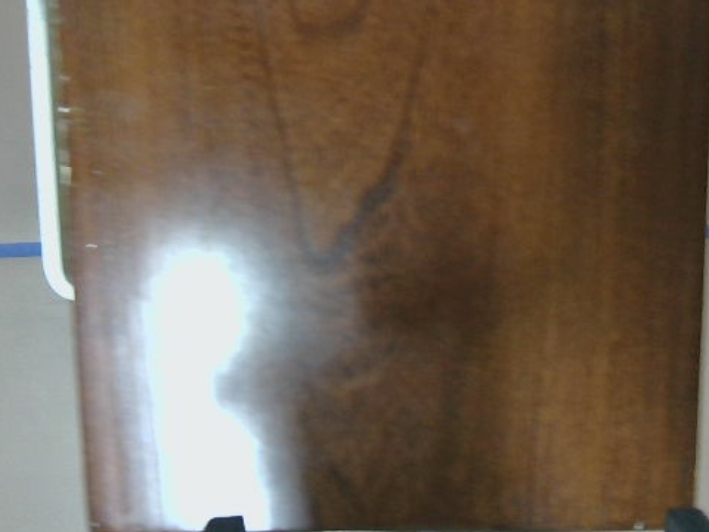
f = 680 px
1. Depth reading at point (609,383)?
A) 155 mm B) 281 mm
B) 281 mm
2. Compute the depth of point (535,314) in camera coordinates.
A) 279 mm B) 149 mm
A) 279 mm
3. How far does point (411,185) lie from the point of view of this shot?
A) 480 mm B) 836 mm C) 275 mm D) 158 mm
C) 275 mm
